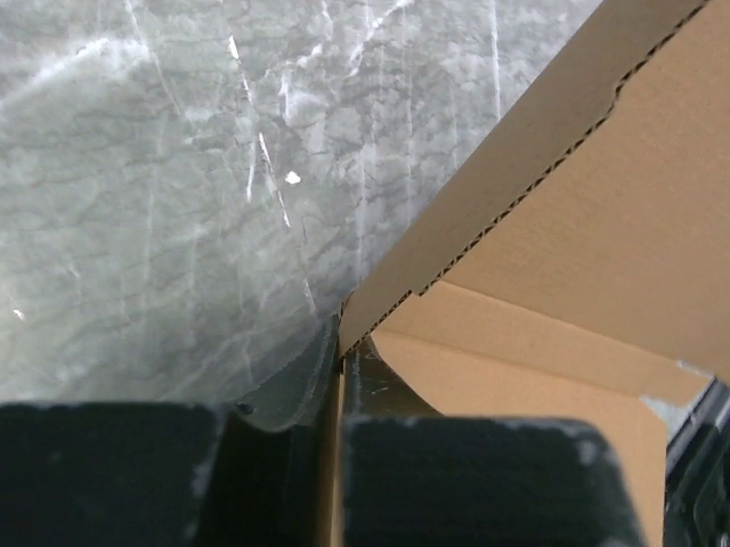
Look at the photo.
Depth-wise, the spot at pixel <282, 414> or the spot at pixel <187, 233>: which comes first? Format: JSON
Answer:
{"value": "spot at pixel <282, 414>"}
Tell me how far into the scene the spot at pixel <714, 345> sits, measured from the camera. (Unit: centimeters) Format: JSON
Answer:
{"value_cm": 23}
For this photo, is the spot at pixel <519, 300> or the spot at pixel <405, 207> closer to the camera? Format: JSON
Answer:
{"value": "spot at pixel <519, 300>"}
I need to know which is nearer the camera, the spot at pixel <172, 109> or the spot at pixel <489, 388>. Format: JSON
Answer:
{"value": "spot at pixel <172, 109>"}
